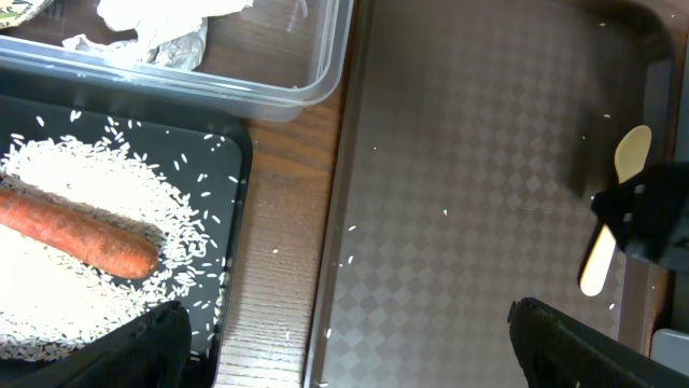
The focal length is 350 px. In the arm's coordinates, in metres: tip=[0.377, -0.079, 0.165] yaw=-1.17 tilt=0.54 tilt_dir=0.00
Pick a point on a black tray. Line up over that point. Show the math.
Black tray: at (44, 96)
Where the gripper would land: (293, 247)
Error right in the picture ≈ -0.164 m
Error up in the picture ≈ 0.101 m
Picture right, in the arm's axes = (cos(yaw), sin(yaw)) = (cos(-1.17), sin(-1.17)) = (0.390, -0.921)
Picture up, in the arm's axes = (-sin(yaw), cos(yaw)) = (0.921, 0.390)
Move = error right * picture right + error up * picture up = -0.164 * (0.390, -0.921) + 0.101 * (0.921, 0.390) = (0.029, 0.190) m
Goal = tip + move = (0.377, -0.079) + (0.029, 0.190) = (0.406, 0.111) m
Length of the move = sqrt(0.029^2 + 0.190^2) = 0.192 m
Lined up before moving (within 0.02 m)? 0.192 >= 0.02, so no
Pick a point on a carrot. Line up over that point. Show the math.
Carrot: at (106, 247)
Where the gripper would land: (293, 247)
Error right in the picture ≈ -0.116 m
Error up in the picture ≈ 0.005 m
Picture right, in the arm's axes = (cos(yaw), sin(yaw)) = (cos(-1.17), sin(-1.17)) = (0.390, -0.921)
Picture up, in the arm's axes = (-sin(yaw), cos(yaw)) = (0.921, 0.390)
Move = error right * picture right + error up * picture up = -0.116 * (0.390, -0.921) + 0.005 * (0.921, 0.390) = (-0.041, 0.109) m
Goal = tip + move = (0.377, -0.079) + (-0.041, 0.109) = (0.336, 0.030) m
Length of the move = sqrt((-0.041)^2 + 0.109^2) = 0.116 m
Lined up before moving (within 0.02 m)? 0.116 >= 0.02, so no
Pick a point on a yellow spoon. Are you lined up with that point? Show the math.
Yellow spoon: at (635, 144)
Where the gripper would land: (293, 247)
Error right in the picture ≈ 0.305 m
Error up in the picture ≈ 0.088 m
Picture right, in the arm's axes = (cos(yaw), sin(yaw)) = (cos(-1.17), sin(-1.17)) = (0.390, -0.921)
Picture up, in the arm's axes = (-sin(yaw), cos(yaw)) = (0.921, 0.390)
Move = error right * picture right + error up * picture up = 0.305 * (0.390, -0.921) + 0.088 * (0.921, 0.390) = (0.200, -0.247) m
Goal = tip + move = (0.377, -0.079) + (0.200, -0.247) = (0.577, -0.326) m
Length of the move = sqrt(0.200^2 + (-0.247)^2) = 0.318 m
Lined up (within 0.02 m)? 0.318 >= 0.02, so no
